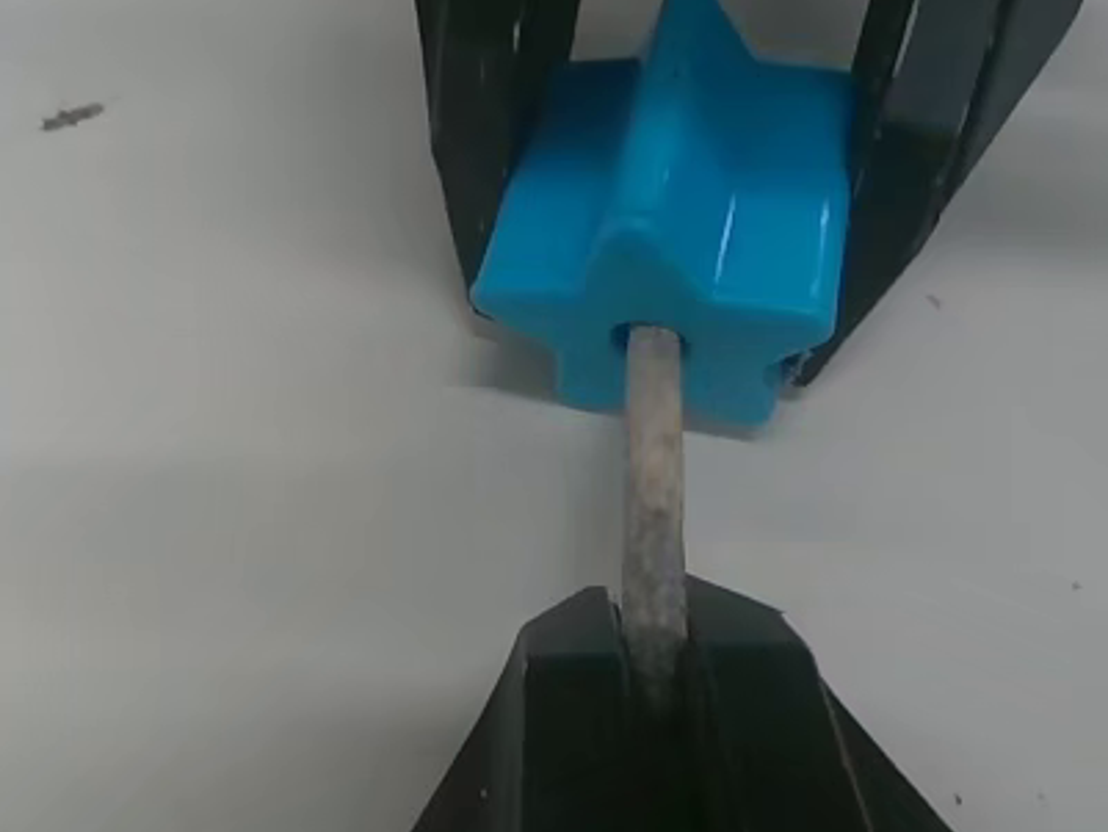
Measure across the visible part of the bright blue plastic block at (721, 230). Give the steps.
Physical span ≈ 3.2 cm
Edges: (530, 149), (835, 278)
Apparent span = √((835 − 530)² + (278 − 149)²) = 331 px
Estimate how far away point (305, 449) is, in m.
0.116
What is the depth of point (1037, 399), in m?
0.116
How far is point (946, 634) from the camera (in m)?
0.106
